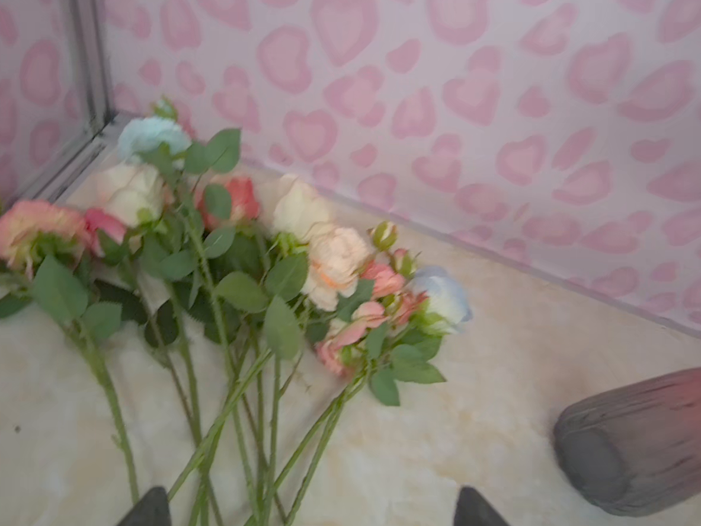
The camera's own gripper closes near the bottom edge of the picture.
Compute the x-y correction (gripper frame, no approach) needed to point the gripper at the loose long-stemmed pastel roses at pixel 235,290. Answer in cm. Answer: 5.6 cm to the left; 6.4 cm down
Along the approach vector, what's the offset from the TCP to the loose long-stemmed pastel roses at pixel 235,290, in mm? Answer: ~228 mm
